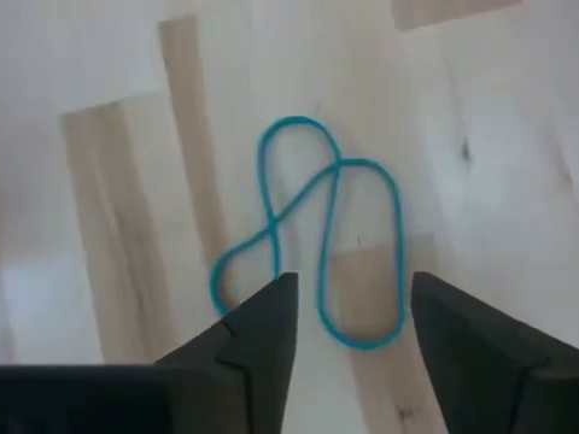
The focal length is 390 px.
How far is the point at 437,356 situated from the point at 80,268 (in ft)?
0.423

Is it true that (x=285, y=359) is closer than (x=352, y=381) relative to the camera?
Yes

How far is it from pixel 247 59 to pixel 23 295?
122 millimetres

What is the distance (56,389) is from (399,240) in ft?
0.382

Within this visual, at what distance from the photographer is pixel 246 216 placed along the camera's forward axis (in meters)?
0.144

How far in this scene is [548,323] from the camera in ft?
0.422

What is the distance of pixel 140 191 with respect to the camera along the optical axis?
150 mm

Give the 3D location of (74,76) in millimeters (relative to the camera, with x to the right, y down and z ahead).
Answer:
(-82, -54, 156)

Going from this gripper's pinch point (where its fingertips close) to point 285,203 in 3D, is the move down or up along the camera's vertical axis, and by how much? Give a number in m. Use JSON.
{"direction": "up", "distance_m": 0.024}

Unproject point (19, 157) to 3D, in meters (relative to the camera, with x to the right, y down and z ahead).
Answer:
(-0.102, -0.023, 0.157)

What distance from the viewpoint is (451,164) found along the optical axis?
0.136 meters

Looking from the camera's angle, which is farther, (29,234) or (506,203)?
(29,234)

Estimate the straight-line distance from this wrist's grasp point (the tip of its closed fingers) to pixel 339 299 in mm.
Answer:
32

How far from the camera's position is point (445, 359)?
0.268ft

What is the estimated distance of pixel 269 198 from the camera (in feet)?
0.469

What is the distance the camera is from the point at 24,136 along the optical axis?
0.515ft

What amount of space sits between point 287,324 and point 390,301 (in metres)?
0.061

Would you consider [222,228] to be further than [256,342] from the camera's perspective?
Yes

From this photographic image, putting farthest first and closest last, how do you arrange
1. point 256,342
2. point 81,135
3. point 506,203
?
point 81,135
point 506,203
point 256,342

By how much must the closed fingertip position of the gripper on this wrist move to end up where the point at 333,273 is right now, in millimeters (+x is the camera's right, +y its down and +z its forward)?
(-3, 0, 31)

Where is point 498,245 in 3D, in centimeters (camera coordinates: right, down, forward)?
(7.4, 1.0, 13.2)

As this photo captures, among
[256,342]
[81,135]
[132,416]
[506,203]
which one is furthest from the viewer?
[81,135]

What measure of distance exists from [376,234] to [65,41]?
0.140 metres

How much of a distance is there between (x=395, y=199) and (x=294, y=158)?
0.128ft

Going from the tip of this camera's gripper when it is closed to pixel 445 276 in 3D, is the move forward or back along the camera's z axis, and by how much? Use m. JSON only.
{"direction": "forward", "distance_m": 0.026}

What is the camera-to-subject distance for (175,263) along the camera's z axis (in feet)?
0.480

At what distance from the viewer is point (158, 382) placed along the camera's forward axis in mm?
36
